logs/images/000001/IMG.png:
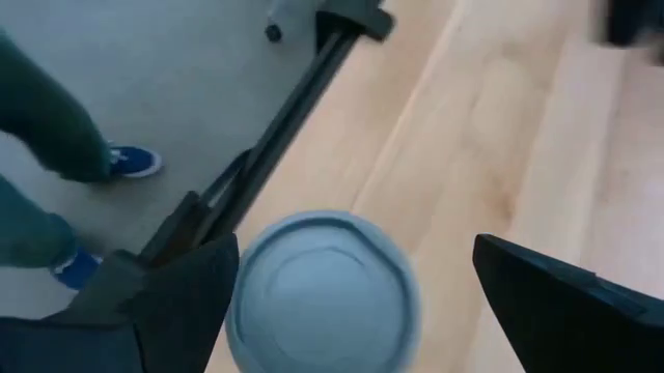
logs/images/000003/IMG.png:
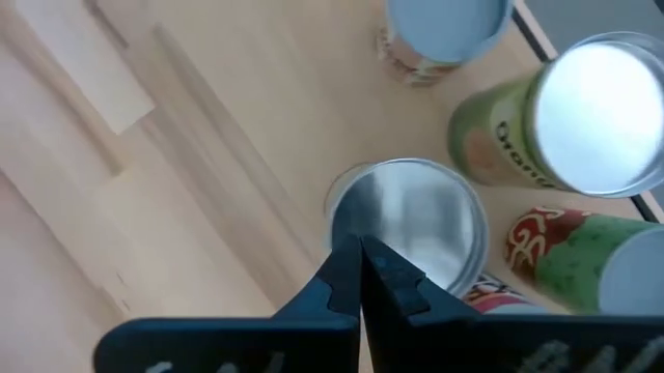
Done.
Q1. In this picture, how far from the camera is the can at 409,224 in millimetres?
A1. 136 mm

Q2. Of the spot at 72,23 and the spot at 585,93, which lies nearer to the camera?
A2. the spot at 585,93

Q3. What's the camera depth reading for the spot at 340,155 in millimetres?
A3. 237 mm

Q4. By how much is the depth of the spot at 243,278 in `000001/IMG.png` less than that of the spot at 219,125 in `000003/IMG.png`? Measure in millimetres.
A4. 167 mm

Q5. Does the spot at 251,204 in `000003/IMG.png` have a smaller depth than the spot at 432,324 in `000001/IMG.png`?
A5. no

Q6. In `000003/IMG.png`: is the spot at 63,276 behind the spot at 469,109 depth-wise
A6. yes

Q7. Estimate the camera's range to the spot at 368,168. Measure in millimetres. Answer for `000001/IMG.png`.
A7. 215 mm

